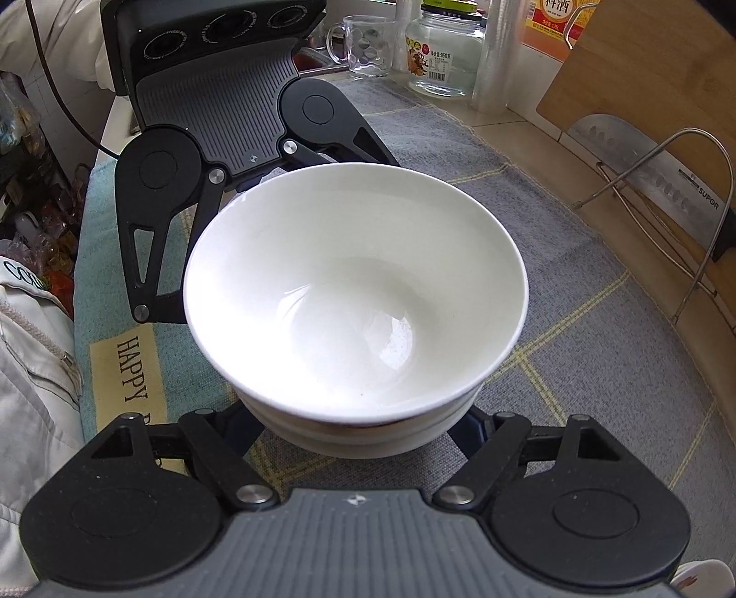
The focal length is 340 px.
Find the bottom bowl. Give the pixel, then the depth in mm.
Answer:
[368, 437], 80 mm

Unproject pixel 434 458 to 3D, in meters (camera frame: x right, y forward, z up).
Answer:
(0.039, 0.155, -0.071)

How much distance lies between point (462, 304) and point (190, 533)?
106 millimetres

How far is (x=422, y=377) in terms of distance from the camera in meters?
0.114

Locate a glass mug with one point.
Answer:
(366, 46)

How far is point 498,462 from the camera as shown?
0.220 feet

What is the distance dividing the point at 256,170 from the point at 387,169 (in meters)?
0.060

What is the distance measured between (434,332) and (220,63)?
6.02 inches

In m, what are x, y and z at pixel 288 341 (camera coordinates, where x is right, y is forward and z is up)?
(-0.025, 0.124, -0.010)

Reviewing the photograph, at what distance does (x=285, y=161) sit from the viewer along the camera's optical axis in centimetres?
15.0

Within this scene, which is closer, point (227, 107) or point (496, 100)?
point (227, 107)

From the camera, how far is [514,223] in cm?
24.8

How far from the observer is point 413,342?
0.411ft

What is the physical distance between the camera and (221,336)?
0.092 meters

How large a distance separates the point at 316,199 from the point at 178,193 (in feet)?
0.198

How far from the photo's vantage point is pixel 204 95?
120 mm

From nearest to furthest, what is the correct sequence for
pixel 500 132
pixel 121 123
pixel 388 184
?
pixel 388 184 → pixel 500 132 → pixel 121 123

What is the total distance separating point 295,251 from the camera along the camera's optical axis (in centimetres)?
12.9

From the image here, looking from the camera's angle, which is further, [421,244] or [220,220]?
[421,244]
